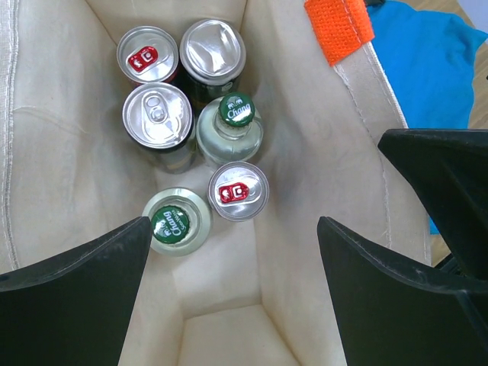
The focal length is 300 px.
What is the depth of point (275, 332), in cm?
29.3
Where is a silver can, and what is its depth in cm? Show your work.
Position in the image: (238, 194)
Endpoints: (217, 170), (259, 212)
Span in pixels = √((259 − 217)² + (212 − 170)²) = 59 px
Actual span ≈ 5.1 cm
Depth = focal length × actual span ÷ span in pixels = 300 × 5.1 ÷ 59 = 25.9 cm
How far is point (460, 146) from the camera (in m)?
0.11
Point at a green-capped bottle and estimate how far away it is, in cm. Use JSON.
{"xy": [229, 126], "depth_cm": 22.6}
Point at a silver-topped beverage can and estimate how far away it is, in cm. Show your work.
Position in the image: (148, 57)
Endpoints: (117, 58), (178, 52)
Span in pixels = √((178 − 117)² + (58 − 52)²) = 61 px
Actual span ≈ 5.1 cm
Depth = focal length × actual span ÷ span in pixels = 300 × 5.1 ÷ 61 = 25.1 cm
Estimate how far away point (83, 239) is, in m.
0.20
